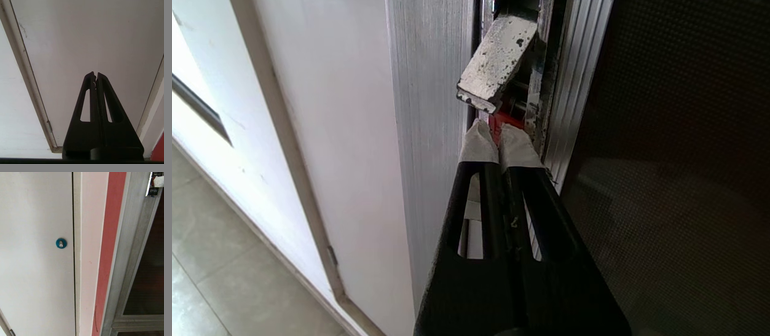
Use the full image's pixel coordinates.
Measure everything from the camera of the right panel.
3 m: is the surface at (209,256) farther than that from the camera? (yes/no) No.
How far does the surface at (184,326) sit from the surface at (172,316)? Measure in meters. Around 0.07 m.
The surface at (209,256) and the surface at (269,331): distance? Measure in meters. Around 0.48 m.
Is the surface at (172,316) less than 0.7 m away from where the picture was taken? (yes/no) No.
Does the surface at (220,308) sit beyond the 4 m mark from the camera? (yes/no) No.
